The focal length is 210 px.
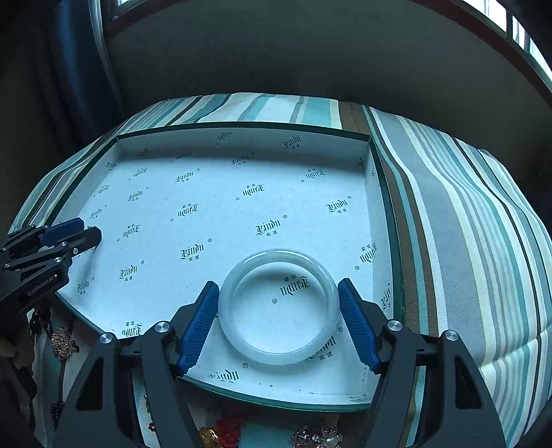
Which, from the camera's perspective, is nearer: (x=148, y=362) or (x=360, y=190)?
(x=148, y=362)

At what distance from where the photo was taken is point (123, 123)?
0.387 metres

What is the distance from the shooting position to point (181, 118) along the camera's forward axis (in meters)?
0.331

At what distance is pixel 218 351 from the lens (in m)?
0.106

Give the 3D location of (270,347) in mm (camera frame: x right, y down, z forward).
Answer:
(-4, 67, 108)

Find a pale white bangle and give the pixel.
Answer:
(279, 355)

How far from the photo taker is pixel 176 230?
0.158 metres

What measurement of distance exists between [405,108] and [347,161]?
54.5 cm

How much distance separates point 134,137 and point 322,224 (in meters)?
0.262

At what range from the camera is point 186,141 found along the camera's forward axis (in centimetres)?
21.2

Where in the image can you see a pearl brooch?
(321,438)

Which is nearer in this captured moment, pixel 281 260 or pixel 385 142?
pixel 281 260

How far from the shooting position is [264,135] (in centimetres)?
19.7

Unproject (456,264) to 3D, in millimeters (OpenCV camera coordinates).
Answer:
(154, 29, 131)

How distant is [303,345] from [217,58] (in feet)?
2.432

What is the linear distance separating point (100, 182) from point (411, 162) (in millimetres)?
423

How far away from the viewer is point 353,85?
489mm

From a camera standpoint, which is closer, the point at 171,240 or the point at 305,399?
the point at 305,399

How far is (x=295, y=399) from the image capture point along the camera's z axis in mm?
87
